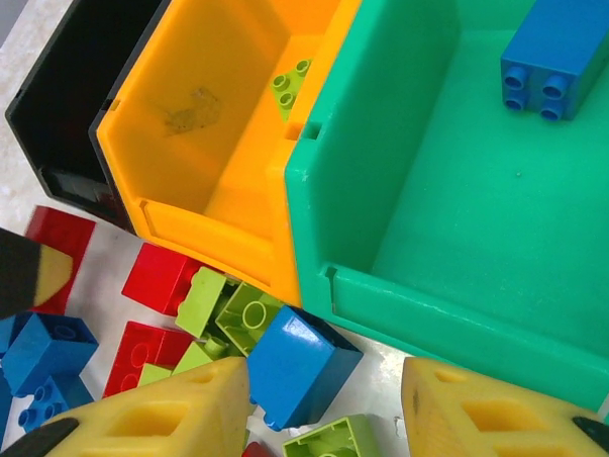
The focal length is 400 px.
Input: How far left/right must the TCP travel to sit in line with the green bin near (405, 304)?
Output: Close to 2.8 cm right.
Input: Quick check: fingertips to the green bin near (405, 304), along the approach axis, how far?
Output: About 4.4 cm.
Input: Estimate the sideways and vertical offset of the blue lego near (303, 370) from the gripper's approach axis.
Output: It's 0.8 cm left and 5.0 cm down in the gripper's frame.
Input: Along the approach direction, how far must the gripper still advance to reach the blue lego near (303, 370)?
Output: Still 5.0 cm.
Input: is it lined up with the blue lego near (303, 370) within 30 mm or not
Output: No.
